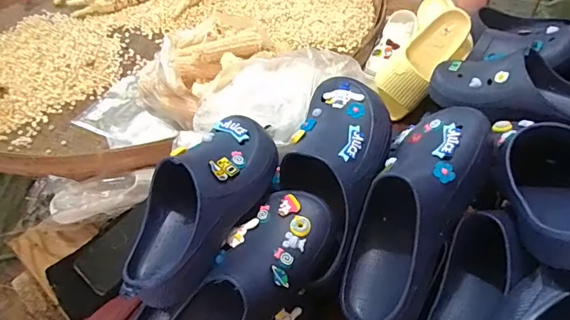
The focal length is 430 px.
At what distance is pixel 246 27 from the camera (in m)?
0.871

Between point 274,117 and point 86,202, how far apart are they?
1.100 feet

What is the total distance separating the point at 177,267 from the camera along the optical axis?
17.95 inches

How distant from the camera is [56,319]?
2.365 feet

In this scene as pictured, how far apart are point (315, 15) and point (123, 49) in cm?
50.2

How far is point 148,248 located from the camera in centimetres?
51.1

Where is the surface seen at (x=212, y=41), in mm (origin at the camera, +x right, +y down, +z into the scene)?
(-132, -217, 784)

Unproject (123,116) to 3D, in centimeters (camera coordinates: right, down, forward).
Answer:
(-34.3, -9.3, 91.4)

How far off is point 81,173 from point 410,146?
0.541 metres

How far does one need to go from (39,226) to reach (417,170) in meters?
0.636

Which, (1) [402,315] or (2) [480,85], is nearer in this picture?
(1) [402,315]

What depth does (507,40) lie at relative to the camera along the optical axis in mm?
817

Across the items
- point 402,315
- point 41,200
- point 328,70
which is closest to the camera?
point 402,315

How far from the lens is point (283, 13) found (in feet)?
3.834

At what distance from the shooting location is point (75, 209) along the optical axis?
0.679m

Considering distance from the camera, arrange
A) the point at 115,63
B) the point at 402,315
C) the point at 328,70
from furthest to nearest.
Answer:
the point at 115,63, the point at 328,70, the point at 402,315

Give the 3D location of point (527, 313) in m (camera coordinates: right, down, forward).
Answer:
(0.234, 0.148, 0.424)

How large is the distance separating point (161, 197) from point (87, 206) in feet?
0.791

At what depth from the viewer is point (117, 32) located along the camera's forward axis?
1162mm

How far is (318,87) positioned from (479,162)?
257 mm

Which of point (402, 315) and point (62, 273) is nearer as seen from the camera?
point (402, 315)

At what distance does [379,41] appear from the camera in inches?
37.92

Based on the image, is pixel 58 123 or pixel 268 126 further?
pixel 58 123
